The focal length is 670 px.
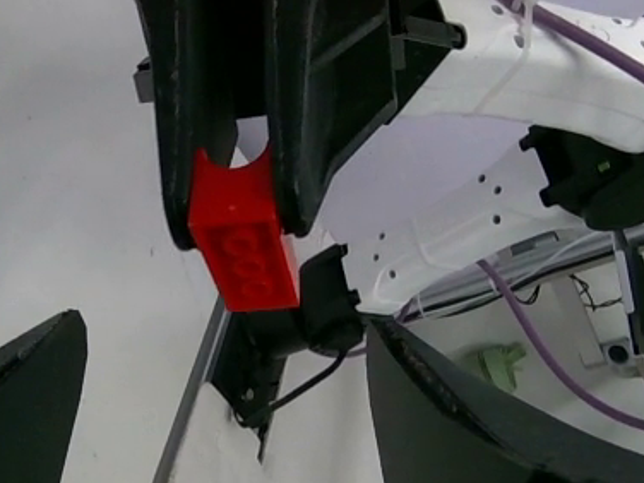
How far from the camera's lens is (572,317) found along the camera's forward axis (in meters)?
0.951

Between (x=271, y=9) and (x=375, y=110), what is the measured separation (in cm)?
5.5

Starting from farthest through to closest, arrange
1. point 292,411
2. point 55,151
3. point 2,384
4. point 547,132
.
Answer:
point 292,411 > point 55,151 > point 547,132 > point 2,384

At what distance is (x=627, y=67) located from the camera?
362 mm

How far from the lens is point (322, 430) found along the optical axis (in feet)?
2.520

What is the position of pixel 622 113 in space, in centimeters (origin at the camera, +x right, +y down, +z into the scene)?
(16.4, -7.0, 38.8)

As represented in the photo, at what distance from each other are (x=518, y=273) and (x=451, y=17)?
64.2 cm

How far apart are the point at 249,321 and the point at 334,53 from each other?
51.7 centimetres

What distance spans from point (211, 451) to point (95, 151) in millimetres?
278

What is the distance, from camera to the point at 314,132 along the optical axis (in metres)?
0.138

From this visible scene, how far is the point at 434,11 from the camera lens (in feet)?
1.013

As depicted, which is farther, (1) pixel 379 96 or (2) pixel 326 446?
(2) pixel 326 446

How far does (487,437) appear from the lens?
8.3cm

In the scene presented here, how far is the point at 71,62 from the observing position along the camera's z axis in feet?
1.929

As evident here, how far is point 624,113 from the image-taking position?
0.388 metres

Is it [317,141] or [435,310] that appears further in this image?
[435,310]

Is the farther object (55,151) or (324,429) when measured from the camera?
(324,429)

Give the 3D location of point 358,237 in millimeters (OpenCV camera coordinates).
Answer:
(50, -6, 966)

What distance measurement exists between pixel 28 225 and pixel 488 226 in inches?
13.41

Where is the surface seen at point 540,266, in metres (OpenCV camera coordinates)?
(0.279, 0.032, 0.898)

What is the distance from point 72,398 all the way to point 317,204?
0.213 ft

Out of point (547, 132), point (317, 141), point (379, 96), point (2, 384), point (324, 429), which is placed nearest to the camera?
point (2, 384)

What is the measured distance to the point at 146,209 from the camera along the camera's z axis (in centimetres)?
60.9
